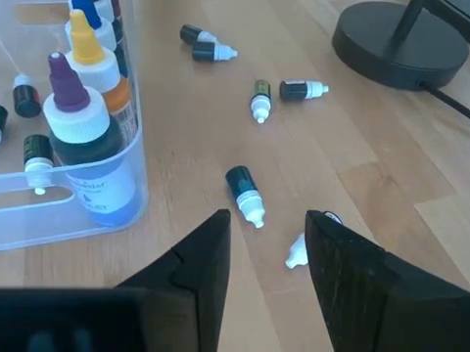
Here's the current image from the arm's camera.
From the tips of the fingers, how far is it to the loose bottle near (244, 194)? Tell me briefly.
About 12 cm.
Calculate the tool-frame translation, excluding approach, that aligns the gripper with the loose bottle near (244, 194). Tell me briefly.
Move 1 cm left and 4 cm down.
